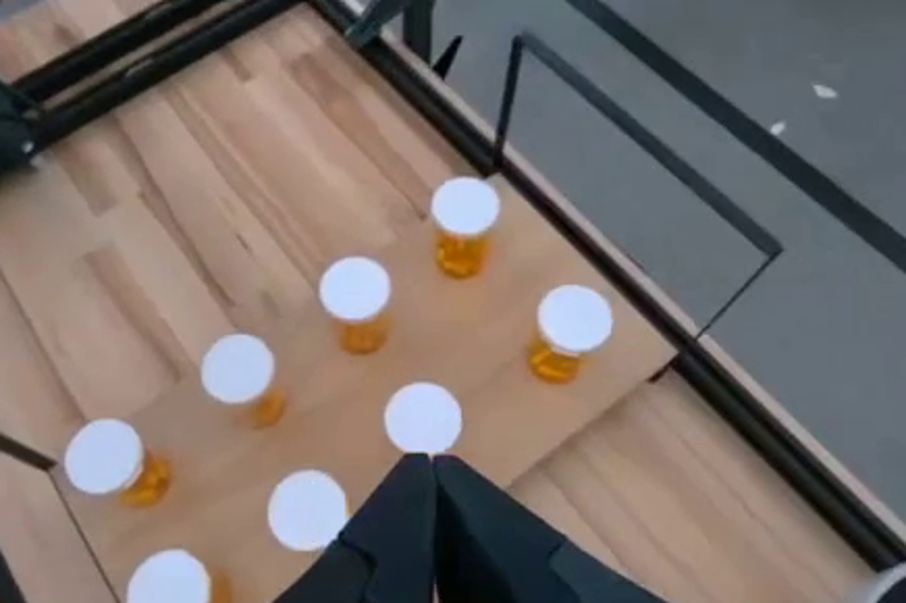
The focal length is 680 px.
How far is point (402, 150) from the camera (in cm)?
60.9
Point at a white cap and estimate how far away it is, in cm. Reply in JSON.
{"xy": [102, 454], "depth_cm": 40.1}
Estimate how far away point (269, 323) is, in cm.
50.2
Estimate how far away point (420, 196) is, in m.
0.59
